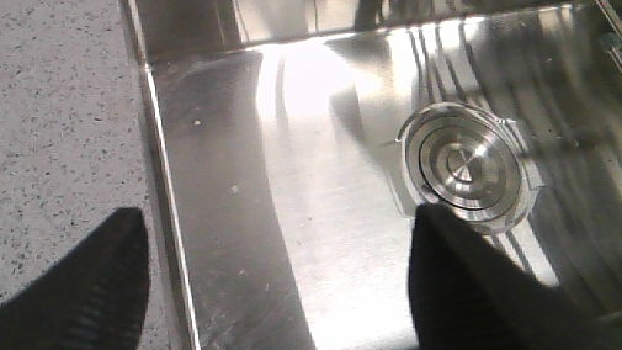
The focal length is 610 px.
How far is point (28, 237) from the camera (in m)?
0.290
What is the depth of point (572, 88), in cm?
64.4
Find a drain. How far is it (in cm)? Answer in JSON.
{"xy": [466, 159], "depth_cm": 59.0}
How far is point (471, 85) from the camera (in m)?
0.630
